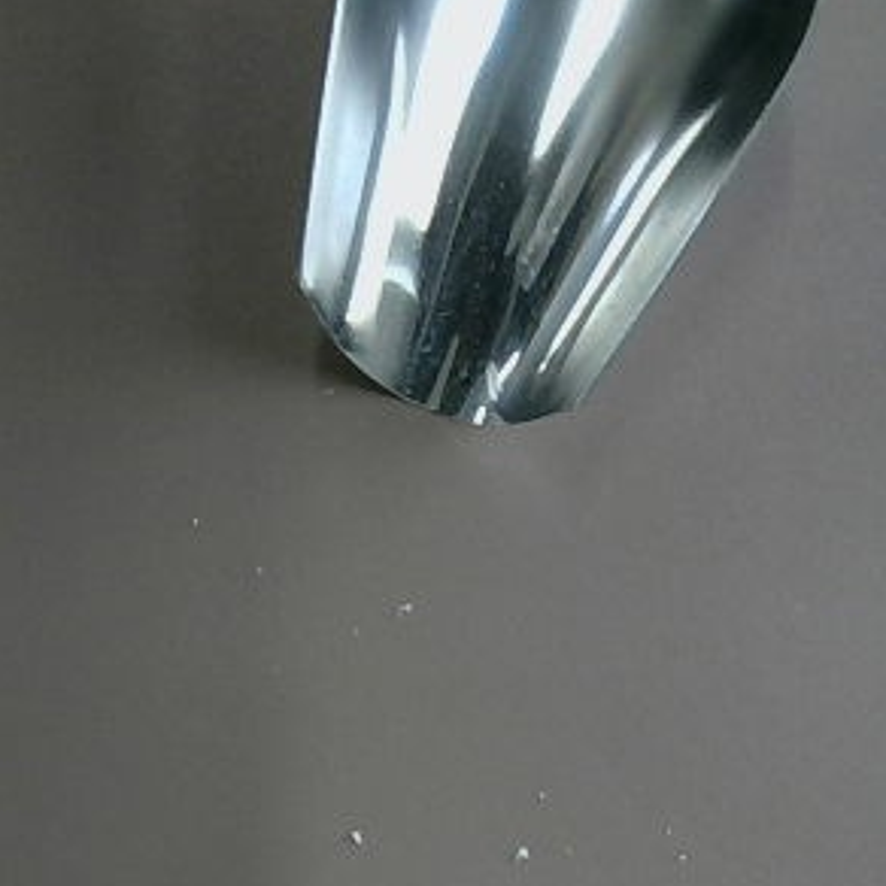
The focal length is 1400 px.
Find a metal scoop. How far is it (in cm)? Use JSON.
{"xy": [559, 68], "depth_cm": 30.0}
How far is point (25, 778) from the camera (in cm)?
32.9
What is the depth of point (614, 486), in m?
0.33
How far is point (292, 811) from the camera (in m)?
0.33
